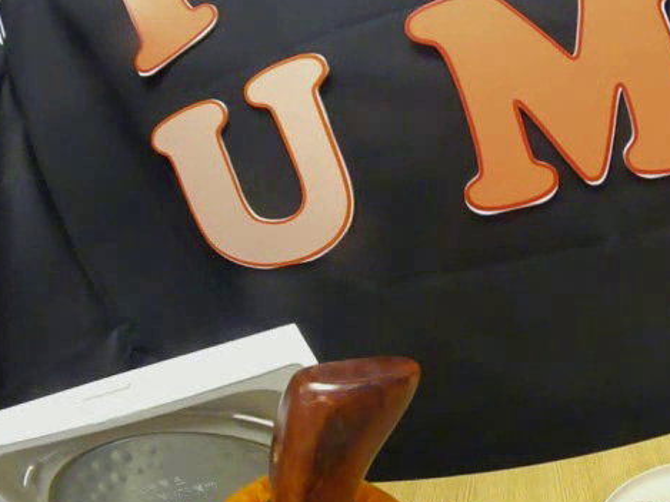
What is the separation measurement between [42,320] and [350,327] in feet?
1.692

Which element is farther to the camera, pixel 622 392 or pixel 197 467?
pixel 622 392

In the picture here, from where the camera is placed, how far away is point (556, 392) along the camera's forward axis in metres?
0.579

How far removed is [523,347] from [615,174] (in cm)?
28.8

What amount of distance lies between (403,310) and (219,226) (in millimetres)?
303

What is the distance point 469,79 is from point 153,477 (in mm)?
544

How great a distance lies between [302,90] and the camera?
562mm

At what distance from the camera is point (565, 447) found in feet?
1.955

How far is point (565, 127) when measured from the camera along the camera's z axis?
0.483 metres

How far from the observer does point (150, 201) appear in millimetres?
701

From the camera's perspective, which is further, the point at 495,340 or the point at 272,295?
the point at 272,295

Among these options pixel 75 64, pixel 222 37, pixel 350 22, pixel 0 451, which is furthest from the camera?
pixel 75 64

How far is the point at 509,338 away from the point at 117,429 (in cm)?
52.8

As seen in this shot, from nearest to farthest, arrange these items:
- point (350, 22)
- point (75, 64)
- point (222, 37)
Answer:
point (350, 22)
point (222, 37)
point (75, 64)

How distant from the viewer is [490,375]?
60.5 centimetres

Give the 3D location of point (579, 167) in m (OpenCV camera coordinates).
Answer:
(0.299, -0.117, 0.492)

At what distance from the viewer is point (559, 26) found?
44.5 cm

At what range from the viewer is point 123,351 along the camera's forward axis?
773mm

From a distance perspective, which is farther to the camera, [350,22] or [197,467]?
[350,22]

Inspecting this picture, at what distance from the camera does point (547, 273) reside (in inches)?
21.34

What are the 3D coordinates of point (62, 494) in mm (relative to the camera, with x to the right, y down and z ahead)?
(-148, 151, 182)

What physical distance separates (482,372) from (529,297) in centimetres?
14.5

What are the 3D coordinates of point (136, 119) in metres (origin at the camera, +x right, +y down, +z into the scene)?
(-0.319, -0.249, 0.665)
